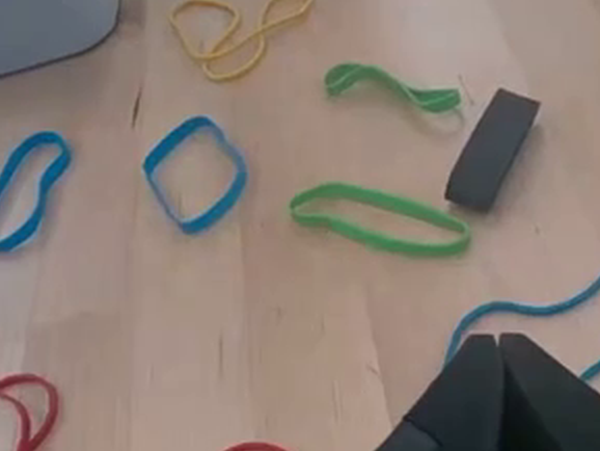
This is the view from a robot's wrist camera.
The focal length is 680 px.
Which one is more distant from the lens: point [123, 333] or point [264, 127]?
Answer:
Point [264, 127] lies farther out.
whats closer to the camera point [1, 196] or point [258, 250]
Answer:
I'd say point [258, 250].
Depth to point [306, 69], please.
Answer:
Depth: 35.9 cm.
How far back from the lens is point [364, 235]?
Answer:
Approximately 27.5 cm.
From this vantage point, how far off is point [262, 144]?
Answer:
Its depth is about 33.1 cm.
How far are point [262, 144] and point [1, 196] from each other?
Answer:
Looks like 13.4 cm.
